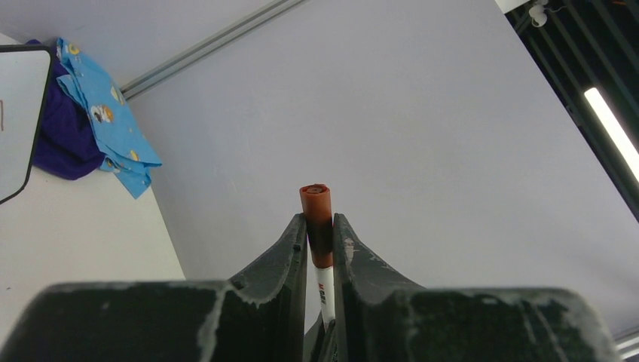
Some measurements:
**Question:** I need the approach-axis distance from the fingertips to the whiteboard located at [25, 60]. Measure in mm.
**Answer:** 237

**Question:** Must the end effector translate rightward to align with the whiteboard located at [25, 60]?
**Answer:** No

